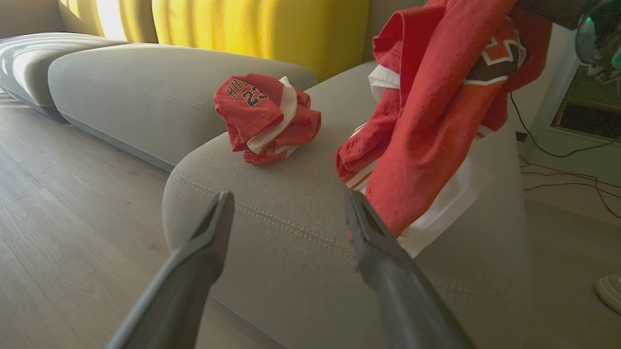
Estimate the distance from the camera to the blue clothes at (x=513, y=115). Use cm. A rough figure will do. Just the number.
not in the image
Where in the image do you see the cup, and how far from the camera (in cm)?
not in the image
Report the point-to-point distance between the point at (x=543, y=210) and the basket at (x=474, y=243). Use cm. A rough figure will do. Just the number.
no basket visible
